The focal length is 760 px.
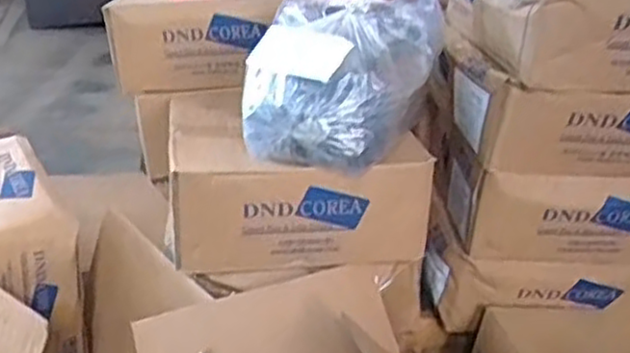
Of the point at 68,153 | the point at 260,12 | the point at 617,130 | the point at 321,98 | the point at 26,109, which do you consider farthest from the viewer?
the point at 26,109

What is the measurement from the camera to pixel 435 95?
1.179 metres

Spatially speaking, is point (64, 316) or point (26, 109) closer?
point (64, 316)

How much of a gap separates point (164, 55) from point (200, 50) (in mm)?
57

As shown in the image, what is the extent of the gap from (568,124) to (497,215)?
0.146m

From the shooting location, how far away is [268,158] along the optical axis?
929mm

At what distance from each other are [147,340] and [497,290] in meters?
0.481

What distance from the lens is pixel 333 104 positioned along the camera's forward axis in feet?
2.879

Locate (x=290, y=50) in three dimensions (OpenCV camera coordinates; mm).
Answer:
(-30, -152, 910)

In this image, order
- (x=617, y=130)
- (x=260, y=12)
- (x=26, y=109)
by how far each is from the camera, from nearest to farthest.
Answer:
(x=617, y=130), (x=260, y=12), (x=26, y=109)

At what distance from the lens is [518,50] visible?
933 millimetres

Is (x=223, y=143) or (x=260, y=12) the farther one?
(x=260, y=12)

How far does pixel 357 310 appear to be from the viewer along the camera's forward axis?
0.939 metres

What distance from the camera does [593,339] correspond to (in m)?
1.060

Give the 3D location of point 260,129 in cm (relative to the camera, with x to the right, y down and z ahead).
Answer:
(-6.6, -5.8, 92.2)

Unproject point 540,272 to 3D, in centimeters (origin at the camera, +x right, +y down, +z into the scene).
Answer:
(30.7, 13.1, 104.2)

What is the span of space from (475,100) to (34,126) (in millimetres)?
1499

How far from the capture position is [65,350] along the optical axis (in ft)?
3.478

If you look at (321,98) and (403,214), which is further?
(403,214)

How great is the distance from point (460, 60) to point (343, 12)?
0.626 ft

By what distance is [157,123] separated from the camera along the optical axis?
3.779 ft

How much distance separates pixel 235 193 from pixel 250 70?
0.512 feet

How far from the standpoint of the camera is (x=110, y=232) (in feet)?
3.666
